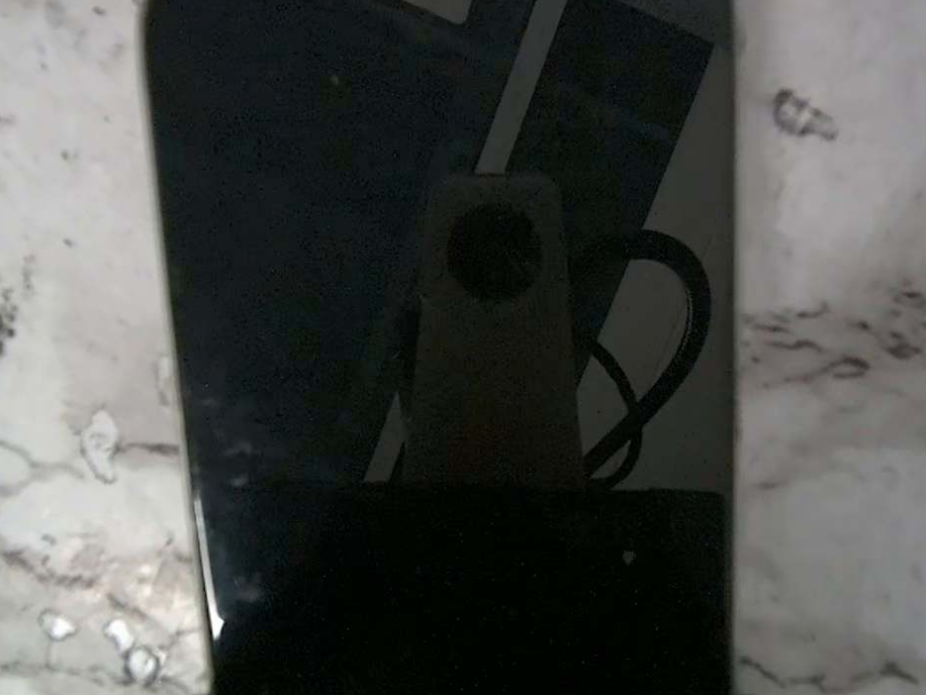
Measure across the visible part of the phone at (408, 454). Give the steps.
Physical size ≈ 7.0 cm
Opposite edges: (193, 462), (734, 442)
Size in pixels = sqrt((734 - 193)^2 + (462 - 442)^2) = 541 px
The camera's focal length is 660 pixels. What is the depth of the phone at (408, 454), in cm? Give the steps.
Distance = focal length * physical size / size in pixels = 660 * 7.0 / 541 = 8.5 cm
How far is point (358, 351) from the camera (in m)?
0.085
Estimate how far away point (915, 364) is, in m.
0.089
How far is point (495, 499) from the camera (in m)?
0.086
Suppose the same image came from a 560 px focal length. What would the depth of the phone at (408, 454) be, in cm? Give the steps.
Distance = focal length * physical size / size in pixels = 560 * 7.0 / 541 = 7.2 cm
